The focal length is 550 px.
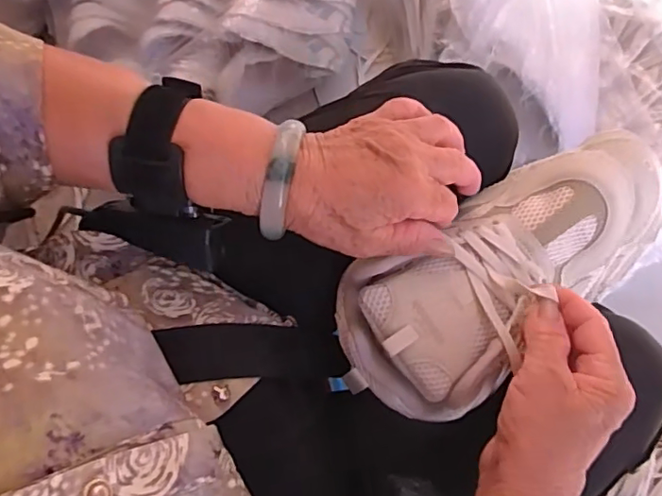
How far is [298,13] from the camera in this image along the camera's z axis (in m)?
0.736

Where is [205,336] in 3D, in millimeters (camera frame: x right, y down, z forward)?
(-67, 48, 307)

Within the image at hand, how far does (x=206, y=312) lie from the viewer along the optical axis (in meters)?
0.327

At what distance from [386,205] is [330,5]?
1.863 ft

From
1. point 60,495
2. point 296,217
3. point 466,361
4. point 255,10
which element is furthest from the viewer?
point 255,10

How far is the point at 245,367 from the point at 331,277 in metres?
0.116

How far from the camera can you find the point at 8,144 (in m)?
0.269

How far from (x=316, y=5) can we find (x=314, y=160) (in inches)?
21.16

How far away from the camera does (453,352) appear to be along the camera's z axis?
1.082ft

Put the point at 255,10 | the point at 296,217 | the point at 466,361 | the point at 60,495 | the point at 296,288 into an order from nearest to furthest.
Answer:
the point at 60,495, the point at 296,217, the point at 466,361, the point at 296,288, the point at 255,10

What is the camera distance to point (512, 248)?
348 mm

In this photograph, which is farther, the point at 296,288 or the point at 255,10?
the point at 255,10

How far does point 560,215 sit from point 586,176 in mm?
30

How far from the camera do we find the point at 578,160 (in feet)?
1.163

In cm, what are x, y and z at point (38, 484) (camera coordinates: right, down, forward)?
(-9.0, 7.3, 17.8)

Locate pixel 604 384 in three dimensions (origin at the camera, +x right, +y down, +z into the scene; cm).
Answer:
(14.0, 7.0, 27.2)

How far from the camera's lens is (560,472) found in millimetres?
253

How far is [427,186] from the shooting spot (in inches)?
11.76

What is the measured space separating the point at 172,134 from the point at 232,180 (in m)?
0.036

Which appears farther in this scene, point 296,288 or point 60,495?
point 296,288

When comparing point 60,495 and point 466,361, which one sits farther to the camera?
point 466,361

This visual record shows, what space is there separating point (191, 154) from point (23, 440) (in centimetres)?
14.6

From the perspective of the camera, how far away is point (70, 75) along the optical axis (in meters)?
0.280
